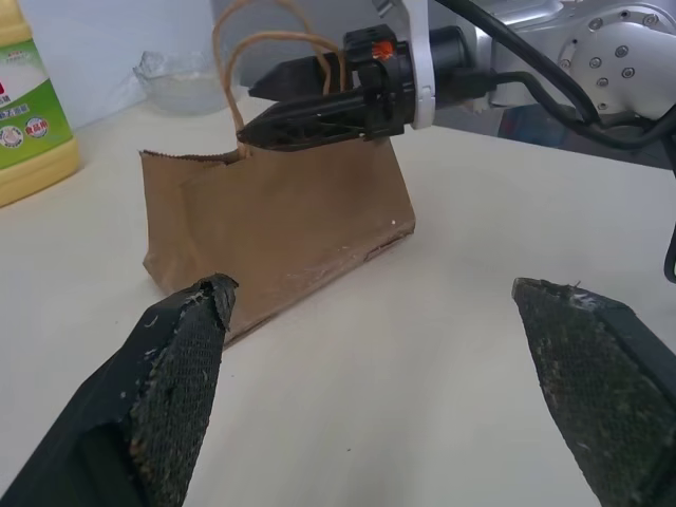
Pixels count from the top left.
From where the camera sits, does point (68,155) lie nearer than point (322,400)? no
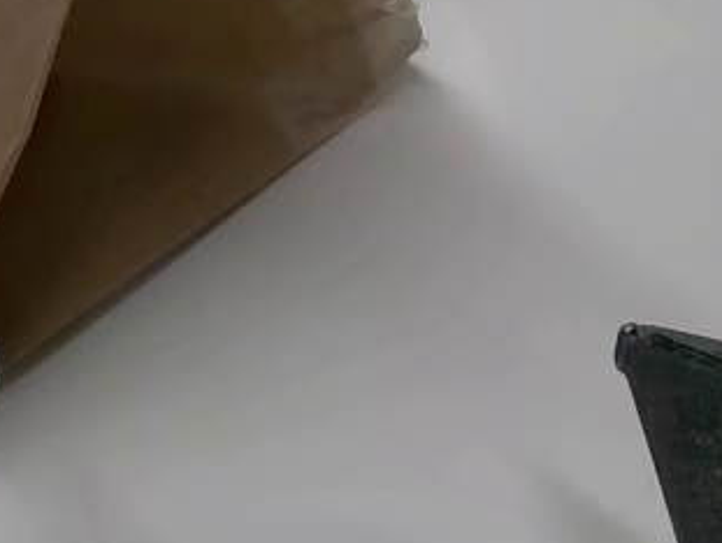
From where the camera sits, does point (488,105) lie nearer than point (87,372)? no
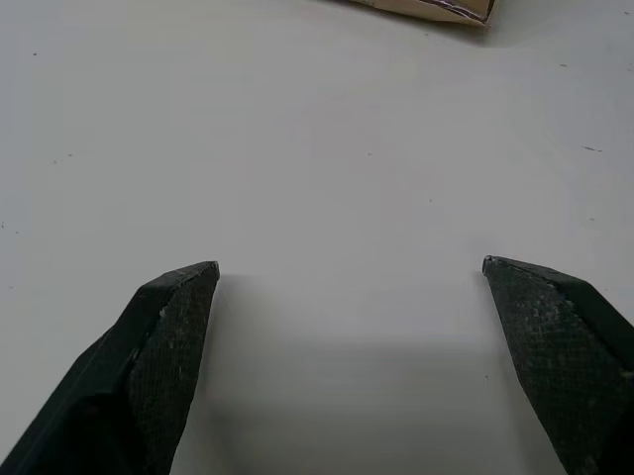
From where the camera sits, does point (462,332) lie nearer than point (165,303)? no
